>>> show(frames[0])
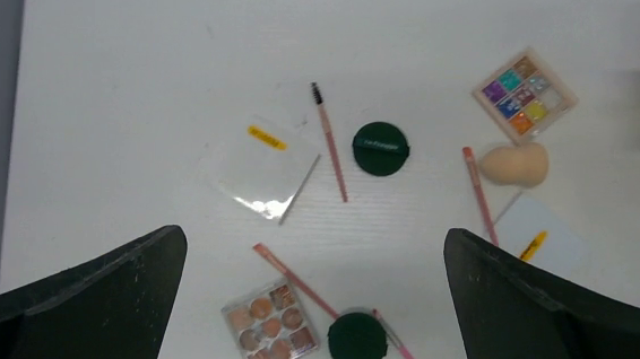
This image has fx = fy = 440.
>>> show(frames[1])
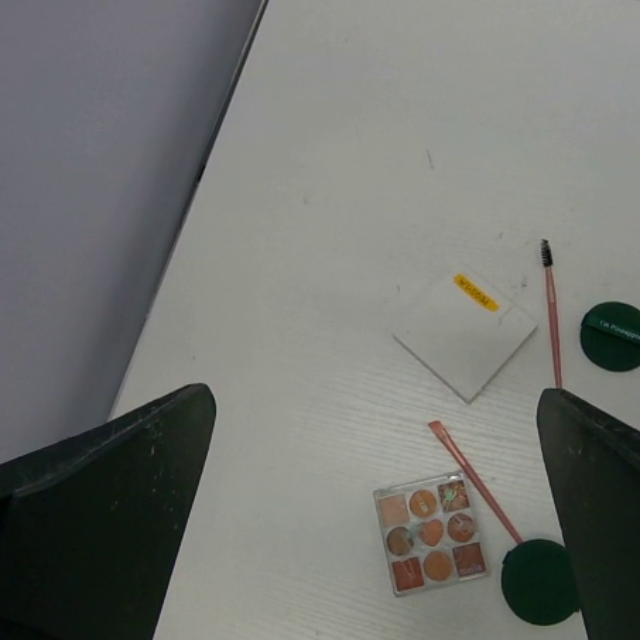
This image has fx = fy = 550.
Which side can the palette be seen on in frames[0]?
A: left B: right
B
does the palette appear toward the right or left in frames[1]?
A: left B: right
B
